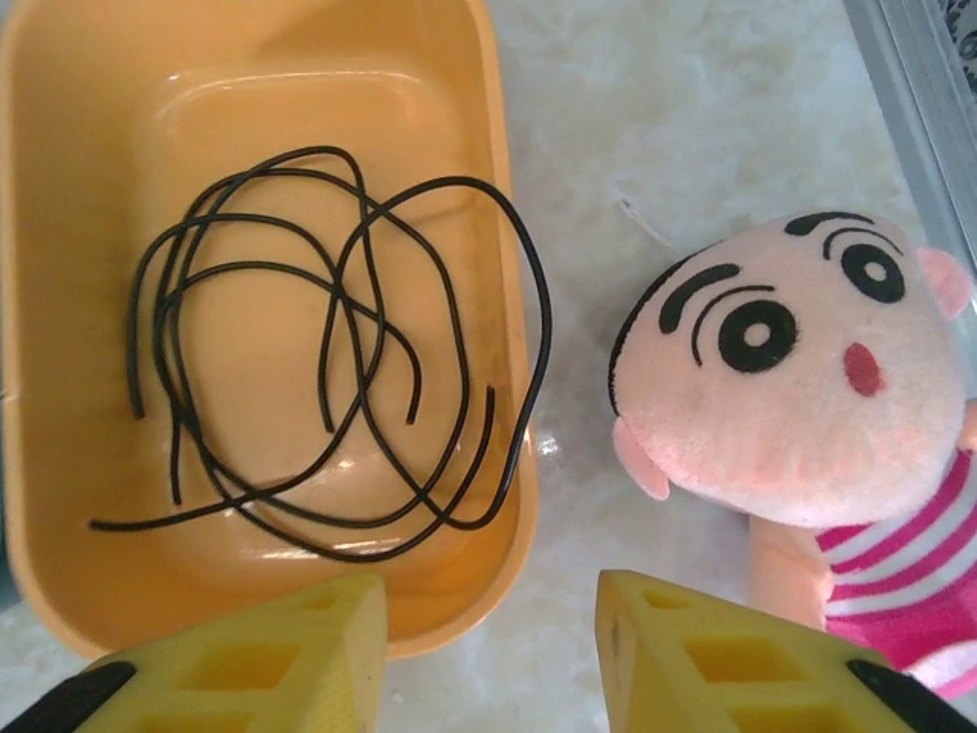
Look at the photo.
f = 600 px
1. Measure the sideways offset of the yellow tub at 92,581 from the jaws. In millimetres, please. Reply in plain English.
The lateral offset of the yellow tub at 92,581 from the gripper fingertips is 132 mm left.
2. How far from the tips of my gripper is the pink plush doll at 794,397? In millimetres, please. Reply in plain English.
Distance from the fingertips to the pink plush doll at 794,397: 118 mm.
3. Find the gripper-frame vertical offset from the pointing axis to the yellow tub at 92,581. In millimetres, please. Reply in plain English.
The up/down move of the end effector in its own frame that lines it up with the yellow tub at 92,581 is 75 mm down.
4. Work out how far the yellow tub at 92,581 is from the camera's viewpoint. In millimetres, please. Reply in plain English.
The photo places the yellow tub at 92,581 at a depth of 197 mm.
